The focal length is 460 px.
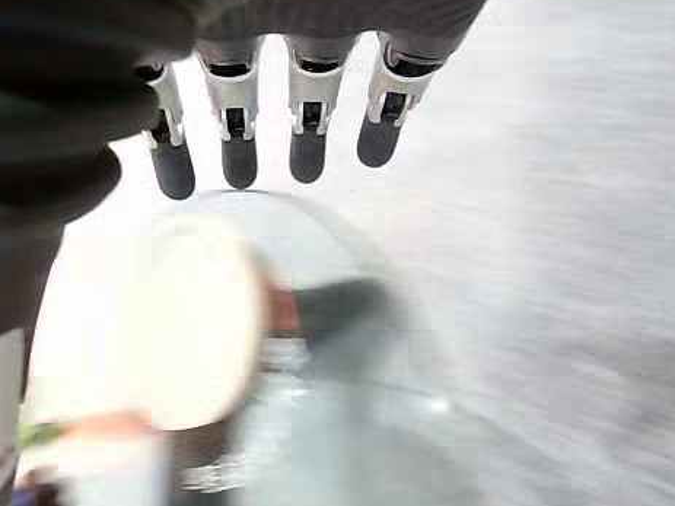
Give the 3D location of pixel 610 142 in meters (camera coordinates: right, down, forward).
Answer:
(0.326, -0.132, 0.629)

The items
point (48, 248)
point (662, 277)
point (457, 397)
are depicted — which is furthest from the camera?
point (457, 397)

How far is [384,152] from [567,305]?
1.694 feet

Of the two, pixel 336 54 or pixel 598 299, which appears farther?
pixel 598 299

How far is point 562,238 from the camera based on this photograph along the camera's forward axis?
64.2 cm

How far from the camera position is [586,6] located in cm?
67.4

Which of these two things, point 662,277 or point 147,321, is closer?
point 147,321

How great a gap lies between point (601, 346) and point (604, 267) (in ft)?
0.308

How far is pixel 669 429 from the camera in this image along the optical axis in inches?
21.10

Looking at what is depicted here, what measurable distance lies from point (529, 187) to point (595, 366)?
0.796ft

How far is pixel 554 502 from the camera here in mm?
581

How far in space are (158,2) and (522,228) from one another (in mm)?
674

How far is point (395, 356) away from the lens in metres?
0.748

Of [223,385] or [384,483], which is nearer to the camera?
[223,385]

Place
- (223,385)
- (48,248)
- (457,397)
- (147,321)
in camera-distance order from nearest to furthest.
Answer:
(48,248)
(223,385)
(147,321)
(457,397)

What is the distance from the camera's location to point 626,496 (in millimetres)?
543

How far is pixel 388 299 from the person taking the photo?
775 millimetres

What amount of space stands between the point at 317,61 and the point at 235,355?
275mm

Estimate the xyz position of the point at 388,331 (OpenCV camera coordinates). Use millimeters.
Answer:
(82, 130, 764)

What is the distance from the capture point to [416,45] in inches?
4.49

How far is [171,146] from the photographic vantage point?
13.7 centimetres

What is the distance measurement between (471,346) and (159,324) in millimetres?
447

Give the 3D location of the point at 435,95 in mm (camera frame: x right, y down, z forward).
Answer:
(149, -246, 779)
